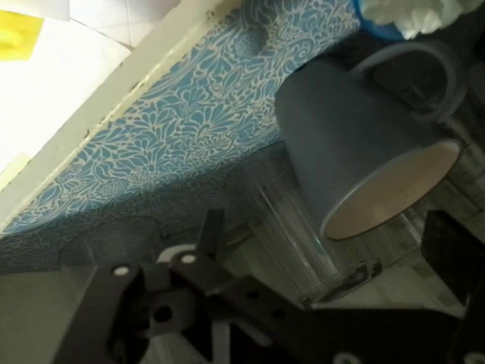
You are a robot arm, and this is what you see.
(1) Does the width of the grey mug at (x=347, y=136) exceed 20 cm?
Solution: No.
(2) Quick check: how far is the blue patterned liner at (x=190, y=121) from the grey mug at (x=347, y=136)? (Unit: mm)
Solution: 101
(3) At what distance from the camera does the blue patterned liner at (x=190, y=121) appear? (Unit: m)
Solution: 0.241
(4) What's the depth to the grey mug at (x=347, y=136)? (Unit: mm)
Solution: 203
